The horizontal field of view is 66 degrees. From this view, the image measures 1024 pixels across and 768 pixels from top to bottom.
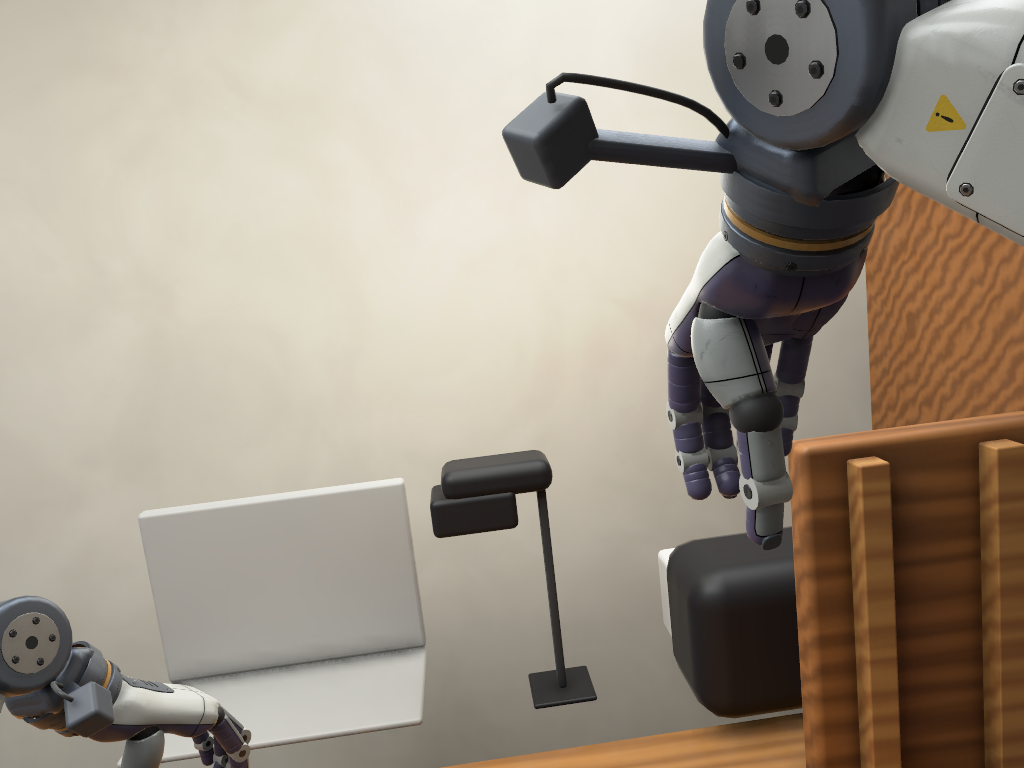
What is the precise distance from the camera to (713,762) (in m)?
1.05

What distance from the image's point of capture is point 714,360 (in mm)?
340

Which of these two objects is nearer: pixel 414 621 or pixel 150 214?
pixel 414 621

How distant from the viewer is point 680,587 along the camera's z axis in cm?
115.2

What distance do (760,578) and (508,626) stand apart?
3.025 feet

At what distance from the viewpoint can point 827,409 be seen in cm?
186.4

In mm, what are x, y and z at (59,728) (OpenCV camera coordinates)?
(-345, 262, 596)

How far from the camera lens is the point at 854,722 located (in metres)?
0.96

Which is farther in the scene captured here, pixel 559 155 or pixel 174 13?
pixel 174 13

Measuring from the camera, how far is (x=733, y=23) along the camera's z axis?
10.04 inches

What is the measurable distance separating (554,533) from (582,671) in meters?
0.57

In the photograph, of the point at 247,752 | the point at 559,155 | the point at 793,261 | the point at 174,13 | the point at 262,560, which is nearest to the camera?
the point at 559,155

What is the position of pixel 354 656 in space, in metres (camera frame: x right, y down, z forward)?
(-0.278, 0.481, 1.383)

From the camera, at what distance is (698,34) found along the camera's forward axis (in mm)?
1713

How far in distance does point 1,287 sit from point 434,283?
925 mm

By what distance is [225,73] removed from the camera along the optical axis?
165.1 centimetres

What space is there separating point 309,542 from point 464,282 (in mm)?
690

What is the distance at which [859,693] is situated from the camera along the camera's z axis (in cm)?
94.7

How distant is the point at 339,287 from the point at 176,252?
0.35 metres

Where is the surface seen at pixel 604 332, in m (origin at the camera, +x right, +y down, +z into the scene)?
(0.212, -0.118, 1.795)

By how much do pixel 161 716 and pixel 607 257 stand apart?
1360 mm

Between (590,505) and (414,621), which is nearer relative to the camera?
(414,621)

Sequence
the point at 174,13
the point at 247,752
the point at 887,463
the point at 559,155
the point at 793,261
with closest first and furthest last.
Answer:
the point at 559,155, the point at 793,261, the point at 247,752, the point at 887,463, the point at 174,13
